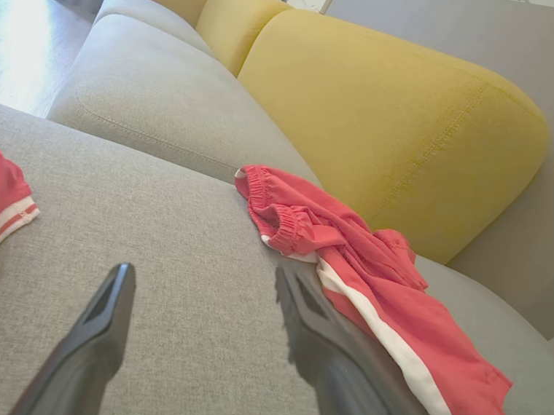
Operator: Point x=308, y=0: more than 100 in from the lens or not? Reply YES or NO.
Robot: NO.
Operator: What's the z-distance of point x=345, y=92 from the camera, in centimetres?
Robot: 95.0 cm.
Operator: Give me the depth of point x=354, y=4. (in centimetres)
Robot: 167.6 cm.
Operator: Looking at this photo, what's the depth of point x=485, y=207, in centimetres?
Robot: 83.2 cm.
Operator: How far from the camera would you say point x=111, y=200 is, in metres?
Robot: 0.275 m.
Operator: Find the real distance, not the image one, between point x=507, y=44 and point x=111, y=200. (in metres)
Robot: 1.107 m.
